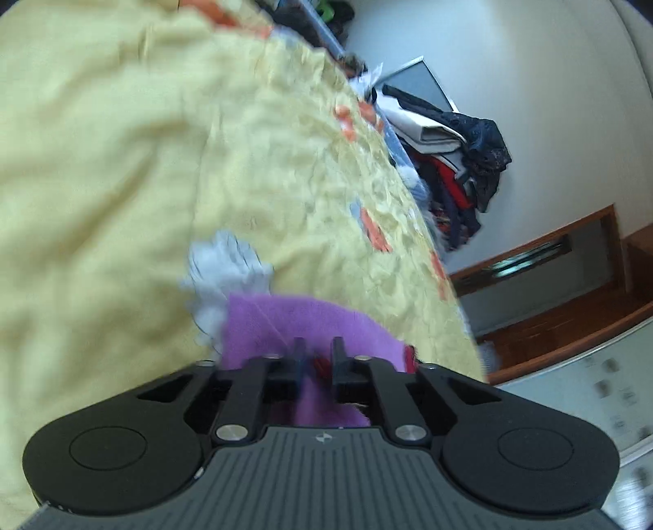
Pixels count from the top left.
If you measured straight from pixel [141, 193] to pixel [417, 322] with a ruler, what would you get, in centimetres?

34.1 cm.

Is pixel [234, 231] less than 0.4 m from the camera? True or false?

True.

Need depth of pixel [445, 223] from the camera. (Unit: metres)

1.939 m.

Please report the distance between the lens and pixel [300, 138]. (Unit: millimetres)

266 mm.

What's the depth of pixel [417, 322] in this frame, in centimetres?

37.2 cm.

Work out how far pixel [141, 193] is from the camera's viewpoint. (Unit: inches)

4.5 in.

